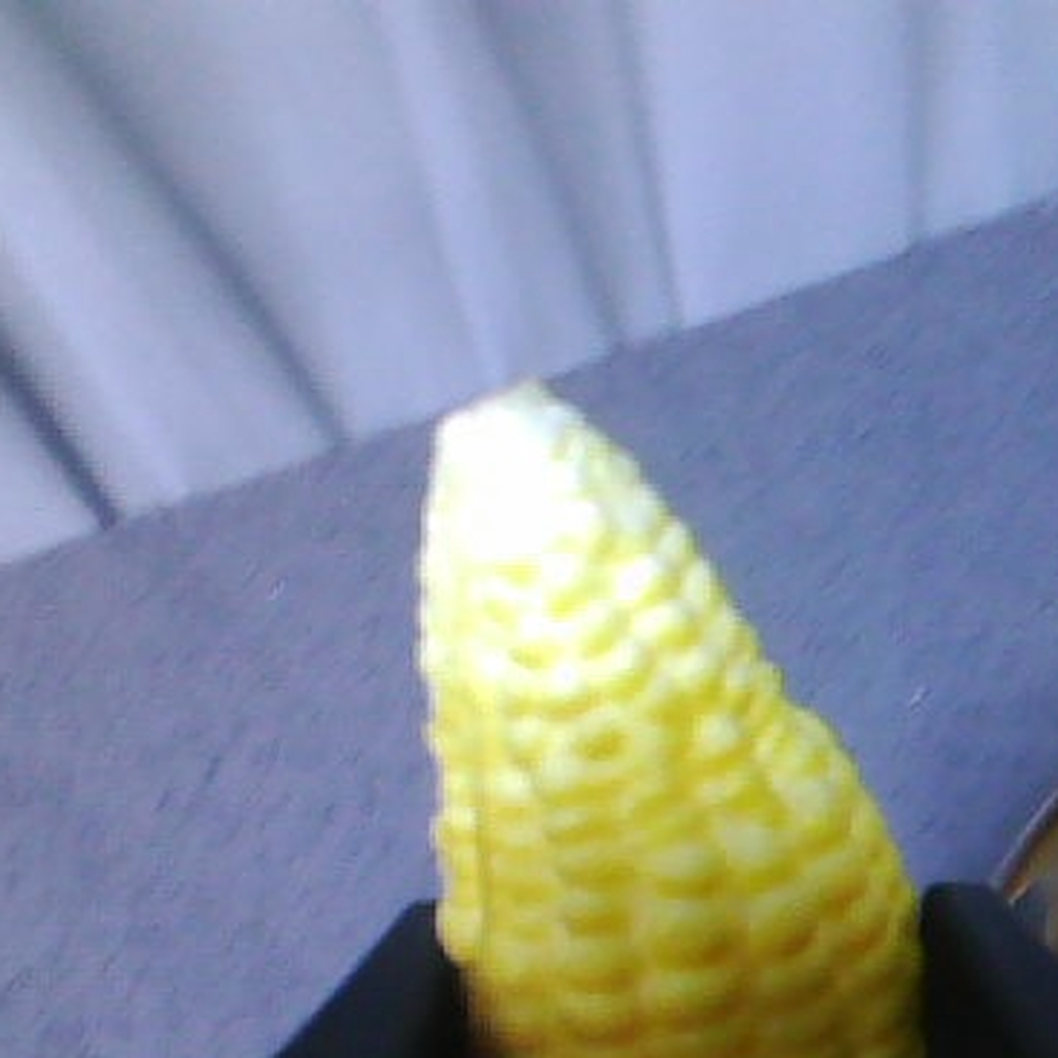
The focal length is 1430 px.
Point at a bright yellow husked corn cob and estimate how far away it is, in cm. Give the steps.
Pixel: (678, 906)
Edges: (443, 918), (901, 866)
Size in pixels = sqrt((901 - 443)^2 + (918 - 866)^2) = 461 px
Physical size ≈ 3.7 cm
Depth = focal length * physical size / size in pixels = 1430 * 3.7 / 461 = 11.5 cm
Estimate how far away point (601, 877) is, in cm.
10.7
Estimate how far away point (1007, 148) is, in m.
0.59
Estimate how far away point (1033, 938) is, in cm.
10.7
